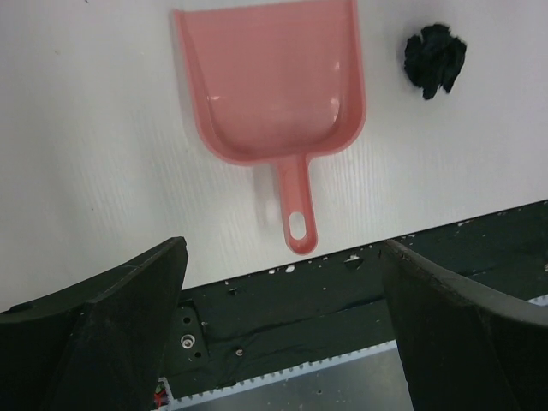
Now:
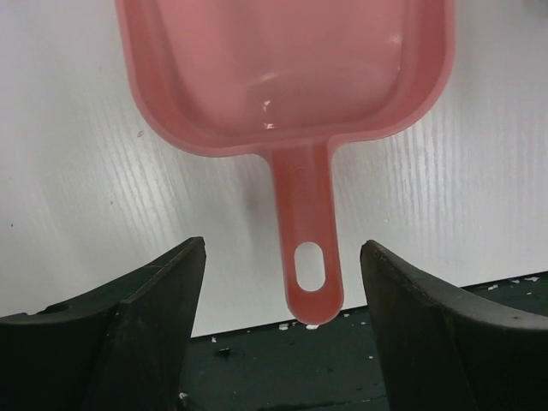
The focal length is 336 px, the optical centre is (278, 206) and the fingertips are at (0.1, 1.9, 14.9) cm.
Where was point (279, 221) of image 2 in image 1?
[279, 200]
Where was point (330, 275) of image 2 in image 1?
[309, 229]
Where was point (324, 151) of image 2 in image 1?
[303, 160]
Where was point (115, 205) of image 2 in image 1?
[171, 195]
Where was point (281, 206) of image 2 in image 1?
[280, 192]
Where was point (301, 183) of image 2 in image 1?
[293, 180]
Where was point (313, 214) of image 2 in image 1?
[300, 196]
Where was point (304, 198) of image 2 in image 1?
[295, 188]
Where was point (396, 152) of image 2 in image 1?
[338, 164]
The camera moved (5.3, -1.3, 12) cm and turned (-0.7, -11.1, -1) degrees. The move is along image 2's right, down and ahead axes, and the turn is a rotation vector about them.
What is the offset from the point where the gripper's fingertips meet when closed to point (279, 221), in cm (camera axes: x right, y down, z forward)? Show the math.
Same point in image 1: (279, 200)
Lens distortion: small
Without the rotation = (279, 200) rotated by (0.7, 11.1, 1) degrees = (345, 196)
Parallax in x = 345 - 279 = 66 px
Pixels from centre = 345 - 278 = 67 px
Depth = (focal length * move right - pixels from centre * move ahead) / parallax = (336 * 5.3 - 67 * 12) / 66 = (1780.8 - 804) / 66 = 976.8 / 66 = 14.8 cm
Right of the camera = (x - centre x) * depth / focal length = (279 - 278) * 14.8 / 336 = 0.0 cm
Down from the camera = (y - centre y) * depth / focal length = (221 - 206) * 14.8 / 336 = 0.7 cm
Offset = (right, down, depth) - fingertips = (0.0, 0.7, 14.8) - (0.1, 1.9, 14.9) = (-0.1, -1.2, -0.1) cm
If I closed now, would that point be between the fingertips? maybe
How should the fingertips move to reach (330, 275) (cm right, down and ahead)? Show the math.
Same point in image 1: (309, 229)
Lens distortion: small
Without the rotation = (309, 229) rotated by (0.7, 11.1, 1) degrees = (376, 227)
Parallax in y = 227 - 275 = -48 px
Pixels from centre = 227 - 206 = 21 px
Depth = (focal length * move down - pixels from centre * move ahead) / parallax = (336 * (-1.3) - 21 * 12) / (-48) = (-436.8 - 252) / (-48) = -688.8 / (-48) = 14.3 cm
Right of the camera = (x - centre x) * depth / focal length = (330 - 278) * 14.3 / 336 = 2.2 cm
Down from the camera = (y - centre y) * depth / focal length = (275 - 206) * 14.3 / 336 = 2.9 cm
Offset = (right, down, depth) - fingertips = (2.2, 2.9, 14.3) - (0.1, 1.9, 14.9) = (2.1, 1.0, -0.6) cm
If I closed now, would that point be between the fingertips? maybe
